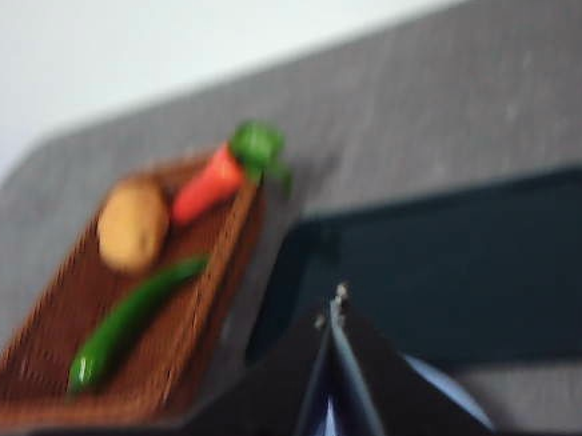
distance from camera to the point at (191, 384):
43.4 cm.
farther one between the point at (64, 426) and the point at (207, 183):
The point at (207, 183).
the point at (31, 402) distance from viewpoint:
49.6 cm.
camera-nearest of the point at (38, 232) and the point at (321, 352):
The point at (321, 352).
